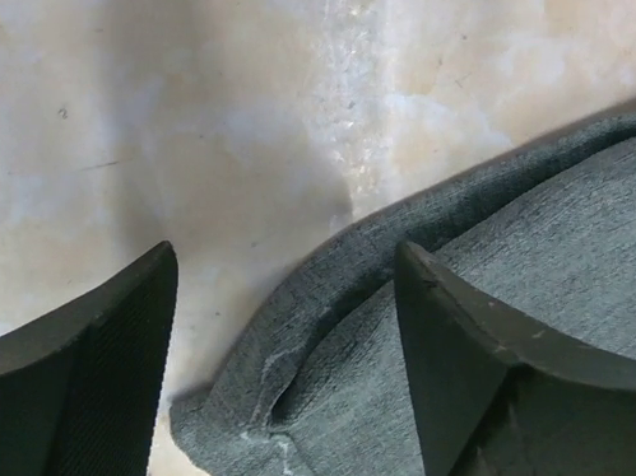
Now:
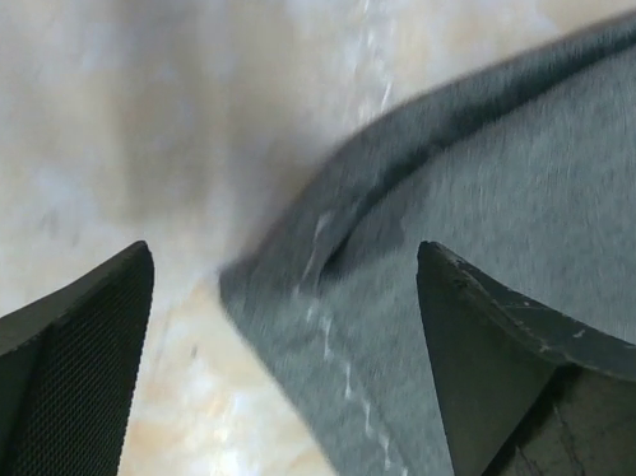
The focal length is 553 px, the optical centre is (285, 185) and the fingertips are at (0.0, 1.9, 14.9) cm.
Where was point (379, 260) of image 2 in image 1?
[331, 394]
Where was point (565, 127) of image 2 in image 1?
[520, 247]
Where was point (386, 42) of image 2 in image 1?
[333, 169]
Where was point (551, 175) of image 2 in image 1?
[509, 287]
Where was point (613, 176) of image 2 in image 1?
[573, 279]
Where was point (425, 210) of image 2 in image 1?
[376, 341]
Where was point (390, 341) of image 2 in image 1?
[353, 450]
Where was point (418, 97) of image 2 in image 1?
[367, 217]
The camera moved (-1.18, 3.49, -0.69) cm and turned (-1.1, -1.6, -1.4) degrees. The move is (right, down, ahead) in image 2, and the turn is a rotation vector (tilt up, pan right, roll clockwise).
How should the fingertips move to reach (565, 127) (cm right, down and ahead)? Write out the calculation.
Match in image 1: (520, 247)
Lens distortion: small
Corrected for the turn = (520, 247) rotated by (1.1, 1.6, 1.4) degrees = (536, 243)
Shift in y = 243 - 127 = 116 px
Pixels from centre = 243 - 185 = 58 px
Depth = (focal length * move down - pixels from centre * move ahead) / shift = (553 * 3.49 - 58 * (-0.69)) / 116 = (1929.97 - (-40.02)) / 116 = 1969.99 / 116 = 17.0 cm
Right of the camera = (x - centre x) * depth / focal length = (565 - 285) * 17.0 / 553 = 8.6 cm
Down from the camera = (y - centre y) * depth / focal length = (127 - 185) * 17.0 / 553 = -1.8 cm
Offset = (right, down, depth) - fingertips = (8.6, -1.8, 17.0) - (0.0, 1.9, 14.9) = (8.6, -3.7, 2.1) cm
If I closed now, would that point be between the fingertips? no
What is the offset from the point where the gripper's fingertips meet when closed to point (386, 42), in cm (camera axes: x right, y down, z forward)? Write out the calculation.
Match in image 1: (333, 169)
Lens distortion: small
Corrected for the turn = (333, 169) rotated by (1.1, 1.6, 1.4) degrees = (349, 160)
Shift in y = 160 - 42 = 118 px
Pixels from centre = 160 - 185 = -25 px
Depth = (focal length * move down - pixels from centre * move ahead) / shift = (553 * 3.49 - (-25) * (-0.69)) / 118 = (1929.97 - 17.25) / 118 = 1912.72 / 118 = 16.2 cm
Right of the camera = (x - centre x) * depth / focal length = (386 - 285) * 16.2 / 553 = 3.0 cm
Down from the camera = (y - centre y) * depth / focal length = (42 - 185) * 16.2 / 553 = -4.2 cm
Offset = (right, down, depth) - fingertips = (3.0, -4.2, 16.2) - (0.0, 1.9, 14.9) = (3.0, -6.1, 1.3) cm
If I closed now, would that point be between the fingertips? no
